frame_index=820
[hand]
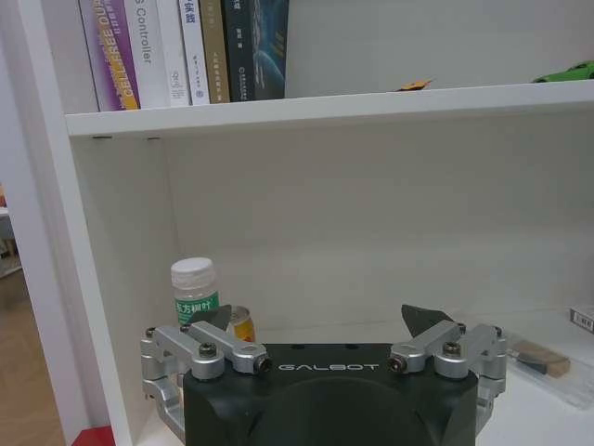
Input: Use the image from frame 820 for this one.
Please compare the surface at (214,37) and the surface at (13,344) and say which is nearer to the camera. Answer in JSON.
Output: {"answer": "surface at (214,37)"}
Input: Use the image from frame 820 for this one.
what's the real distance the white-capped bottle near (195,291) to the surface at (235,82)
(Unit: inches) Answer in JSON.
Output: {"answer_in": 8.0}
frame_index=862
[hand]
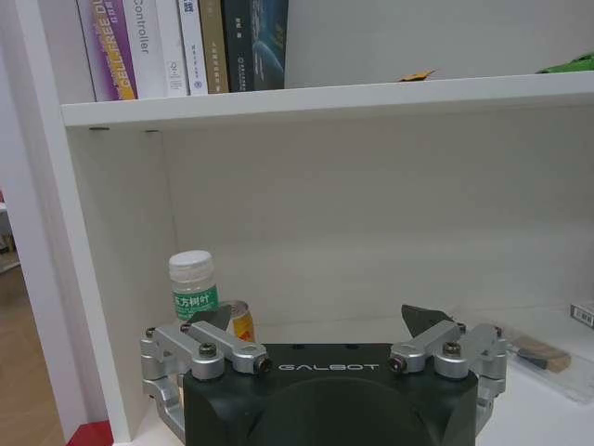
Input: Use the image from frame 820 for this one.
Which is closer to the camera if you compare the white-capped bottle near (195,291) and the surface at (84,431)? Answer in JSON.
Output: {"answer": "white-capped bottle near (195,291)"}
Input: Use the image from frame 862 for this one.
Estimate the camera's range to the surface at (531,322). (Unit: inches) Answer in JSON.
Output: {"answer_in": 22.4}
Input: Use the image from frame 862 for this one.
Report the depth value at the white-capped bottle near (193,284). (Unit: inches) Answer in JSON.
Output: {"answer_in": 13.0}
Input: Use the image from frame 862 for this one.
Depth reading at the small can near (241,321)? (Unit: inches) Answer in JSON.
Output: {"answer_in": 17.9}
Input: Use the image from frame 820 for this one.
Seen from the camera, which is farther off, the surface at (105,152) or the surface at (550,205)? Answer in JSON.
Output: {"answer": "surface at (550,205)"}
